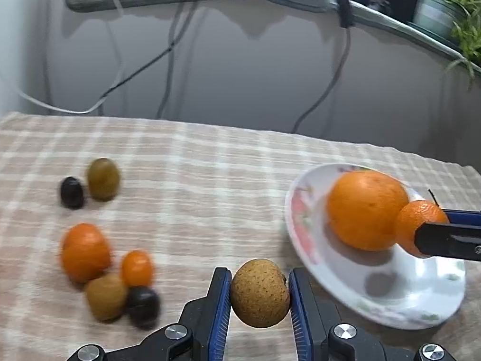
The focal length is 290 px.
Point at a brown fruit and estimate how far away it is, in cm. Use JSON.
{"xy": [259, 294], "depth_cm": 10.6}
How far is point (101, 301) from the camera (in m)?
0.147
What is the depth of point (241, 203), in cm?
26.5
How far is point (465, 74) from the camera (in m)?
0.496
